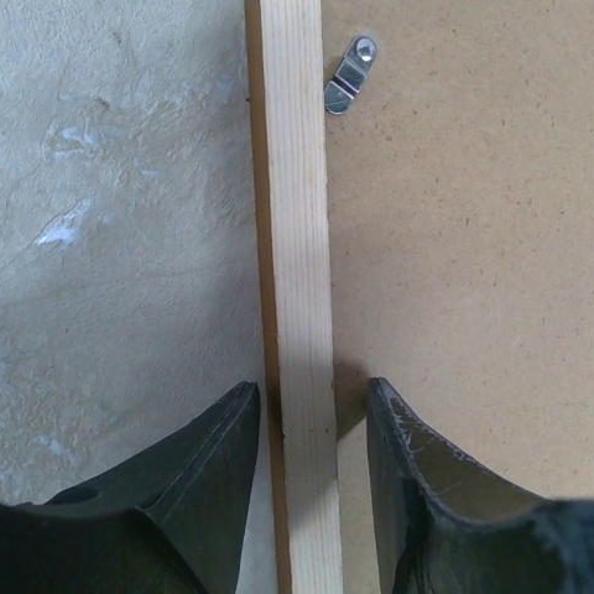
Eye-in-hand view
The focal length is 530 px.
Is the small metal clip @ [360, 56] inside 6.3 centimetres of the manipulator's finger tips? Answer: No
